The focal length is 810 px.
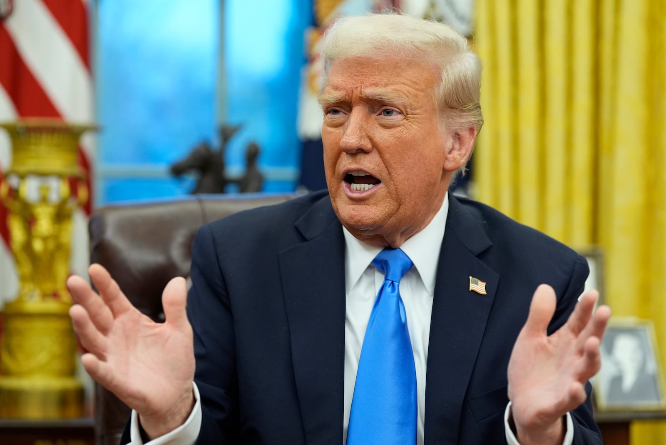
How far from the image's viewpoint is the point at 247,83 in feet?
12.4

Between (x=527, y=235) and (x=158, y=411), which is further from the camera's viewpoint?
(x=527, y=235)

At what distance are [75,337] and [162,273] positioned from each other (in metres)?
0.92

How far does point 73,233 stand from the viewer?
11.0 ft

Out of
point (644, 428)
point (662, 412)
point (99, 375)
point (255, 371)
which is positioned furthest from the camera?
point (644, 428)

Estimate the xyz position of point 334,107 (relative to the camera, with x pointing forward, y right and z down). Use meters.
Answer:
(1.72, 0.00, -0.25)

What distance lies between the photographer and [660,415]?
8.41 ft

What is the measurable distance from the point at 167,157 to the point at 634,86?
6.73 feet

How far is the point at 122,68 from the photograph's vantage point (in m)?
3.68

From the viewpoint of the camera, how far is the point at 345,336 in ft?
5.49

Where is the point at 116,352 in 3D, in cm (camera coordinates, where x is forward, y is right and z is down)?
(127, -34, 20)

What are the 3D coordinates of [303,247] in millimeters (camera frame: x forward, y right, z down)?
(1777, -65, 55)

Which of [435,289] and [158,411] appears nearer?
[158,411]

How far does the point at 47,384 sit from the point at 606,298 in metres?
2.02

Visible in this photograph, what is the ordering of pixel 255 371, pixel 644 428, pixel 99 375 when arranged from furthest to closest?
1. pixel 644 428
2. pixel 255 371
3. pixel 99 375

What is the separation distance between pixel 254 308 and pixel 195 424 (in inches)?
13.4

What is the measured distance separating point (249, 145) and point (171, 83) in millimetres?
709

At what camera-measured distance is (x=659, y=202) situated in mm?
3307

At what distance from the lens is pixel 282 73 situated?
3781mm

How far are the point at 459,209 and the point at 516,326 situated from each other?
323 millimetres

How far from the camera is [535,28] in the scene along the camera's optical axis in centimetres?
336

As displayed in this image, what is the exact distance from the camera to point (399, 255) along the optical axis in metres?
1.73
